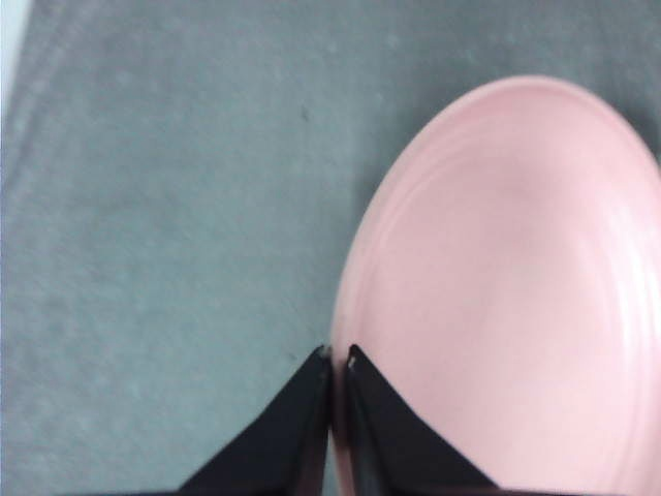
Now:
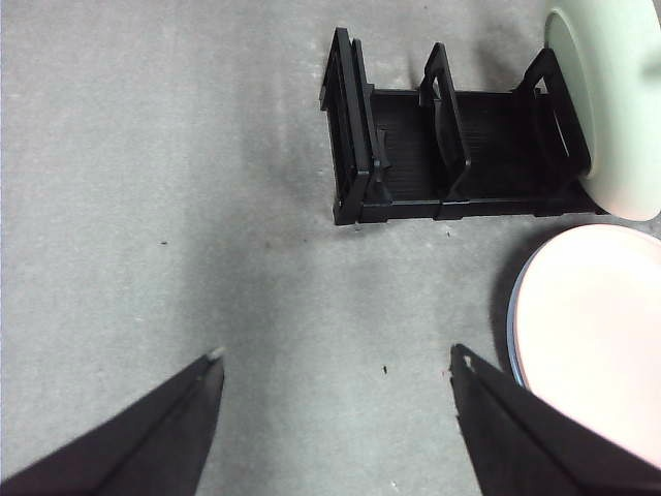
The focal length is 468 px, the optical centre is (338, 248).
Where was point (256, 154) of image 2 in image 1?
hidden
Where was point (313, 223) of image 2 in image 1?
hidden
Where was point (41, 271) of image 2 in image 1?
[207, 381]
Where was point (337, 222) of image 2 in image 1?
hidden
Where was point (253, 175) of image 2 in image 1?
hidden
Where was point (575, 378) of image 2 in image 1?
out of view
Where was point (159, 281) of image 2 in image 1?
hidden
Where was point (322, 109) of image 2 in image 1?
hidden
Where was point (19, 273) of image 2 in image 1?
[193, 382]
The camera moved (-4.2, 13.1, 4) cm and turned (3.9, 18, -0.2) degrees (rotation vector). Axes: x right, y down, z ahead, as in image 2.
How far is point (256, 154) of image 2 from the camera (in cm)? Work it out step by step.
In image 1: hidden, so can't triangulate
Depth ≈ 37.9 cm
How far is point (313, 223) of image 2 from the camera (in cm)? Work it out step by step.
In image 1: hidden, so can't triangulate
Depth ≈ 36.5 cm
